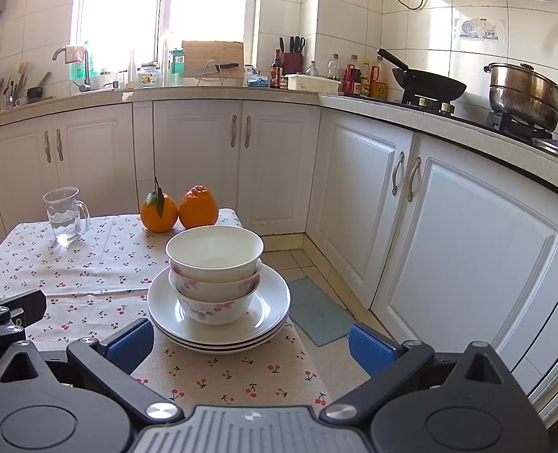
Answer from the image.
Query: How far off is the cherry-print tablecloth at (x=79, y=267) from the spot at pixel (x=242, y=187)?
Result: around 102.7 cm
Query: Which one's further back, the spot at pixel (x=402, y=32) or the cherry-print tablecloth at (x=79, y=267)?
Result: the spot at pixel (x=402, y=32)
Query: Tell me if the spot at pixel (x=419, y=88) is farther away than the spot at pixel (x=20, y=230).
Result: yes
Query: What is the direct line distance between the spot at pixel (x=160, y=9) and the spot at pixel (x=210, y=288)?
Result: around 183.9 cm
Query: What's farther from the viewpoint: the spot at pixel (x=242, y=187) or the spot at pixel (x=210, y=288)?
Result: the spot at pixel (x=242, y=187)
